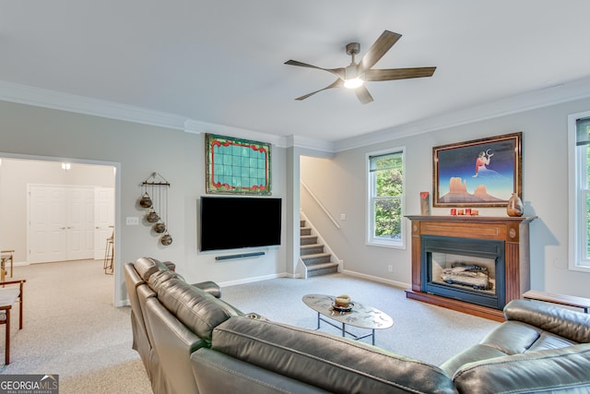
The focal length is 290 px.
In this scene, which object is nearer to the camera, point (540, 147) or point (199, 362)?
point (199, 362)

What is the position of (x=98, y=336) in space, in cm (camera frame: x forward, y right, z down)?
(305, -205, 145)

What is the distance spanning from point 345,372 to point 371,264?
4.93 metres

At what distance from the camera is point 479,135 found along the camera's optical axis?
13.5 ft

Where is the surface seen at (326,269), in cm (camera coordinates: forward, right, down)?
(601, 65, 150)

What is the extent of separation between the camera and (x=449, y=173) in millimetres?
4383

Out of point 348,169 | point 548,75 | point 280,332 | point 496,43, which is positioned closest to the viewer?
point 280,332

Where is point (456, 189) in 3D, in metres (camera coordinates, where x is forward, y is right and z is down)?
(4.30, 2.38, -0.11)

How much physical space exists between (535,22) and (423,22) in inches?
33.1

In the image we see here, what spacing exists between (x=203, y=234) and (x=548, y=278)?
470 centimetres

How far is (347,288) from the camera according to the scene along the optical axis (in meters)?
4.90

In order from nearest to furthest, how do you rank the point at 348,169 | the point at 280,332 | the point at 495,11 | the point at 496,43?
the point at 280,332, the point at 495,11, the point at 496,43, the point at 348,169

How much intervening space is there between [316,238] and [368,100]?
13.9 ft

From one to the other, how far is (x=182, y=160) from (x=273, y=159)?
1733mm

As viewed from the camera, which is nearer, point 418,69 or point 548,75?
point 418,69

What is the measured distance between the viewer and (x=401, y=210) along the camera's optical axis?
5.09 meters

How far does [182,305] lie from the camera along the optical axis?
4.82 feet

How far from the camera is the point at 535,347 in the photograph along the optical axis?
182 cm

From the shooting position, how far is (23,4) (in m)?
2.02

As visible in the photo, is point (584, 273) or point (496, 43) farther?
point (584, 273)

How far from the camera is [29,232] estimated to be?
23.3 ft

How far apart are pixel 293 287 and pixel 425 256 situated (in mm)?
2169

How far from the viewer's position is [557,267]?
3416mm
